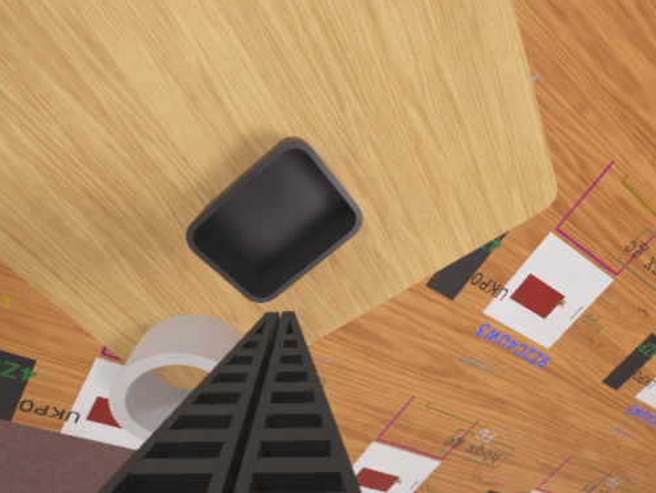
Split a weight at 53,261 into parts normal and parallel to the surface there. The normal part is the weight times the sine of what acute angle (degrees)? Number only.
90
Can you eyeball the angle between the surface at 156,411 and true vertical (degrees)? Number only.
0
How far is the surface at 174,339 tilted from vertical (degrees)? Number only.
0
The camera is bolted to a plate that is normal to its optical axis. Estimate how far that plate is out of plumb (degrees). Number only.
66
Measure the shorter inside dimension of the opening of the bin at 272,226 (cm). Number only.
6.8
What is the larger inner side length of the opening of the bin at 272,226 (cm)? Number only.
9.4
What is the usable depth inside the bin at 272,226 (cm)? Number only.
4.4
